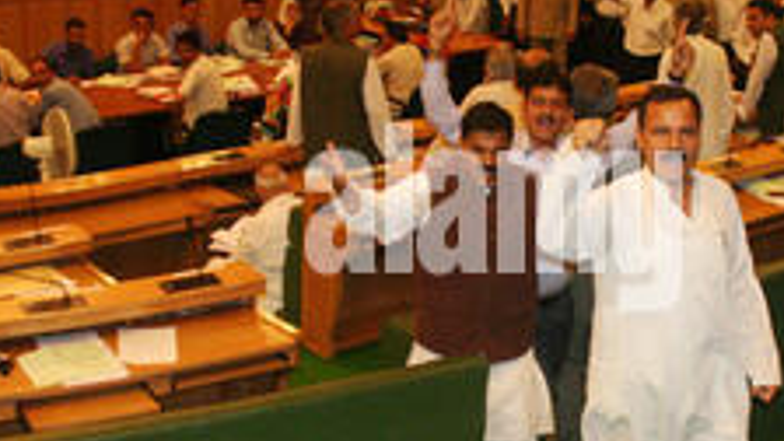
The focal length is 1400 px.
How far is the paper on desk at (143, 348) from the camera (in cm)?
631.8
